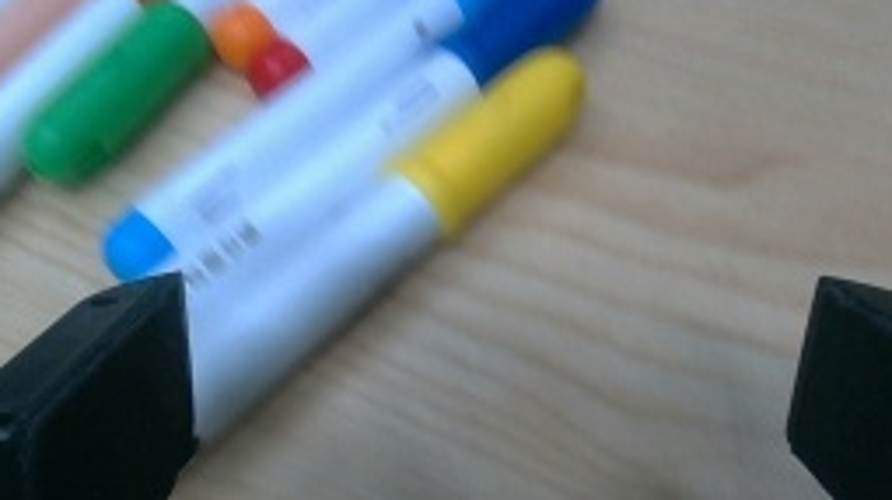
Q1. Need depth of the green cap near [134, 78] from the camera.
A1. about 15.7cm

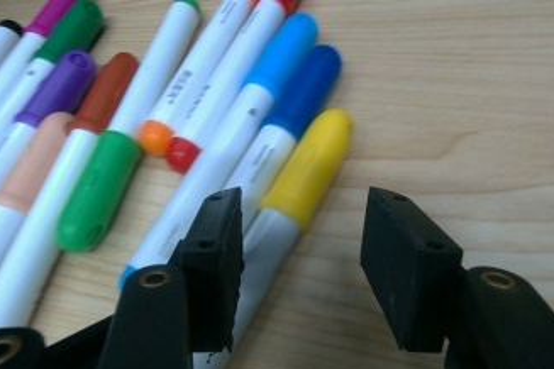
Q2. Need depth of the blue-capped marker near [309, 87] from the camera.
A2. about 14.1cm

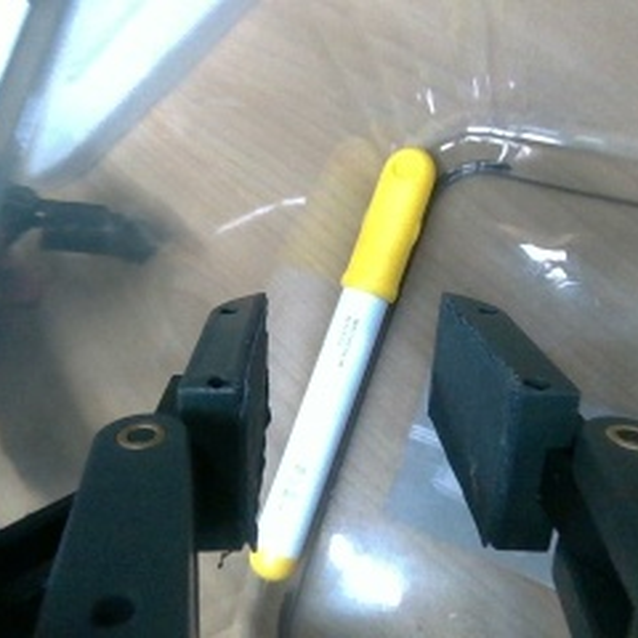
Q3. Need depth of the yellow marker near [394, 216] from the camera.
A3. about 17.4cm

